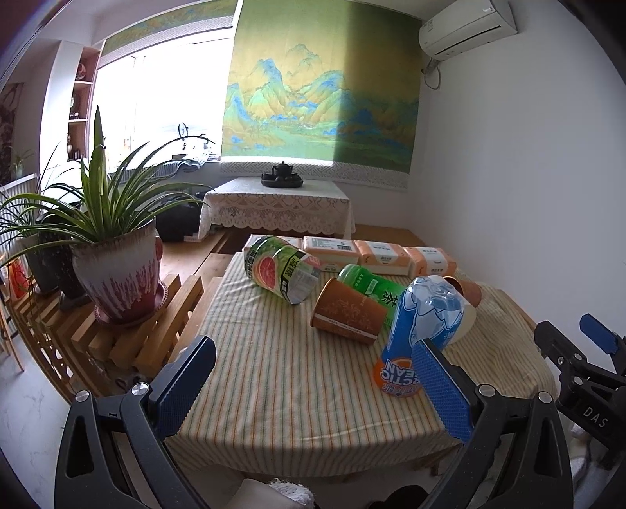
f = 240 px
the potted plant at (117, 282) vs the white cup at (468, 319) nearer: The potted plant.
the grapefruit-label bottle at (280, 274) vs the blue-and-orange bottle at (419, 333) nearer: The blue-and-orange bottle.
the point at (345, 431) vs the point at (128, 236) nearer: The point at (345, 431).
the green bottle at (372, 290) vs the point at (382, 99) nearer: The green bottle at (372, 290).
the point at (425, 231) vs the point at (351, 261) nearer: The point at (351, 261).
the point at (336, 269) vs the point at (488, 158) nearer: The point at (336, 269).
